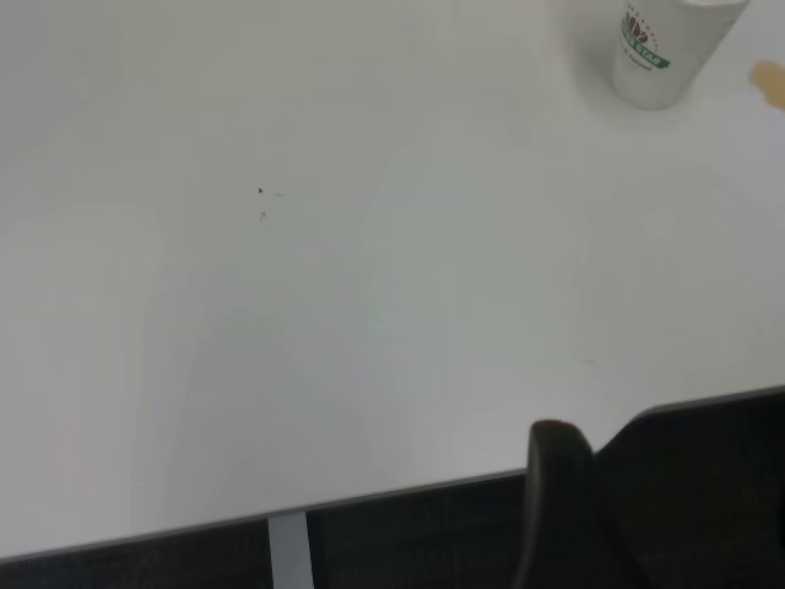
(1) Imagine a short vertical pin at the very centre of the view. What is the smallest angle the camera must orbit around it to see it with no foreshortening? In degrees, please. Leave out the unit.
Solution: 64
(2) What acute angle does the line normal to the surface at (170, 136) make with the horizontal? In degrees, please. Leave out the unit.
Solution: 90
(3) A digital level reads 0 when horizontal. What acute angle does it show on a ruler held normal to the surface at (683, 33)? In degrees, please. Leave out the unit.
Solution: 11
